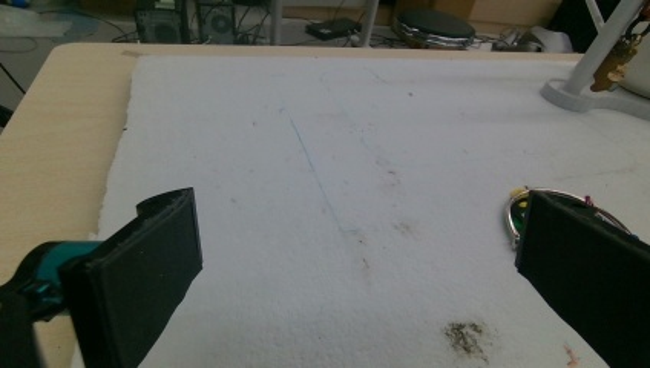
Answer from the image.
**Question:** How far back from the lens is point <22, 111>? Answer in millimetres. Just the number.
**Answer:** 285

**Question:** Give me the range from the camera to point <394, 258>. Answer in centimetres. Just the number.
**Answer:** 20.4

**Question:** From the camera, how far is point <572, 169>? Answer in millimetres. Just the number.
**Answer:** 305

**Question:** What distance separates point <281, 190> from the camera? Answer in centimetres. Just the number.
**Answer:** 23.2

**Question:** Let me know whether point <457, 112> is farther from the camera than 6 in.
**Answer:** Yes

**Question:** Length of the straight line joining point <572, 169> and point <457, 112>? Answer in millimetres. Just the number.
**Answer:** 118

